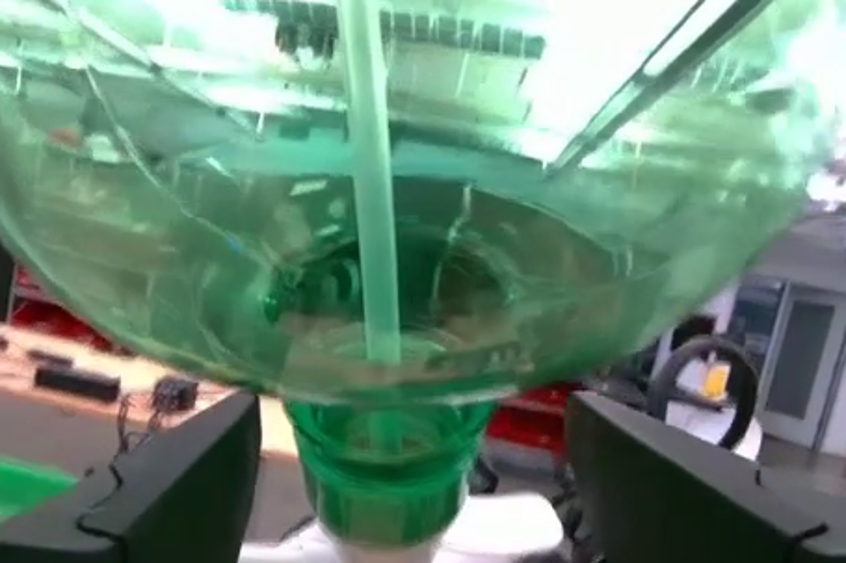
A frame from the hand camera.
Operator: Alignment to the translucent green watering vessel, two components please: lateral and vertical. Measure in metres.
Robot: 0.008m left, 0.046m up
